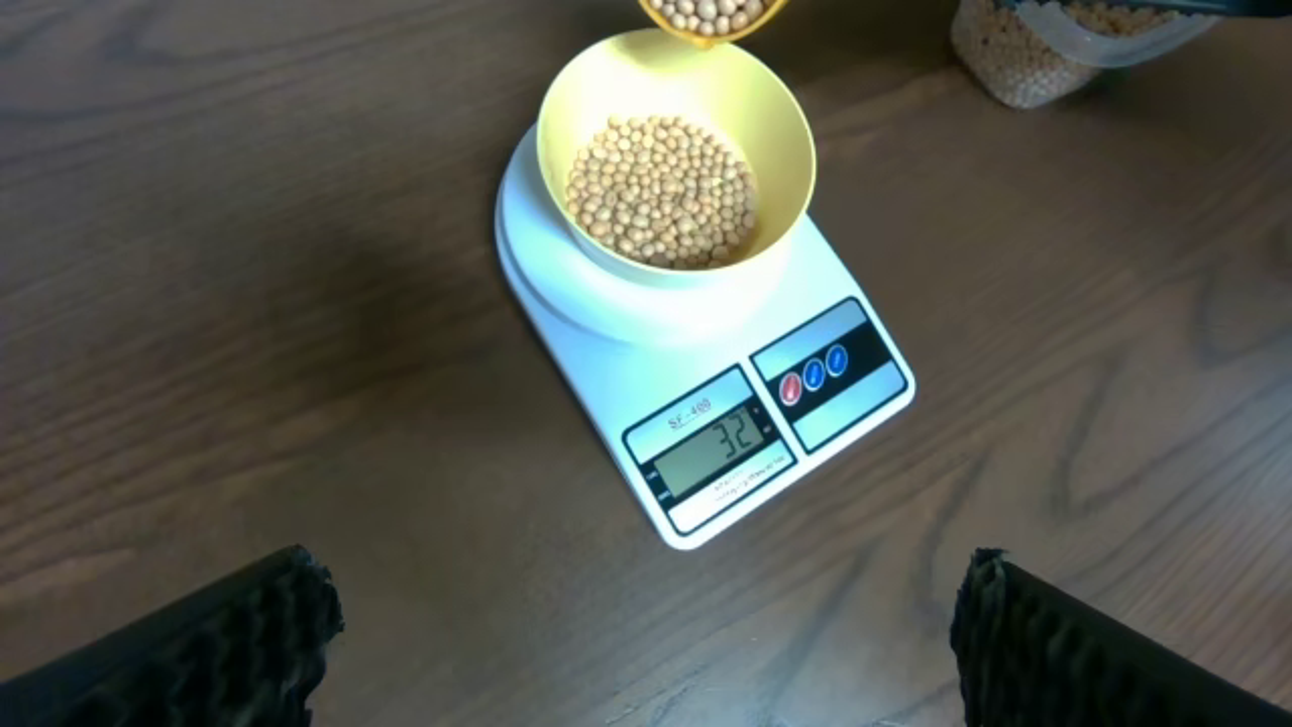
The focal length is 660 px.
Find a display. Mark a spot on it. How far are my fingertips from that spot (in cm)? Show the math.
Where the fingertips would meet: pixel (645, 596), depth ≈ 9.5 cm
Display: pixel (729, 437), depth ≈ 30.8 cm
Ahead = object depth - fingertip depth = 30.8 - 9.5 = 21.3 cm
Right of the fingertips ≈ 3.7 cm
Down from the fingertips ≈ 0.1 cm
Straight-line distance = √(ahead² + right² + down²) = √(21.3² + 3.7² + 0.1²) = 21.6 cm
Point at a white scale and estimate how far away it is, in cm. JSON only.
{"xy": [733, 380], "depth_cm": 31.3}
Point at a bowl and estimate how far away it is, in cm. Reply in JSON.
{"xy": [642, 73], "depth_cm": 30.1}
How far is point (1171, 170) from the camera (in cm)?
41.5
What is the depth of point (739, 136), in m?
0.319
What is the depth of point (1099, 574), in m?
0.332
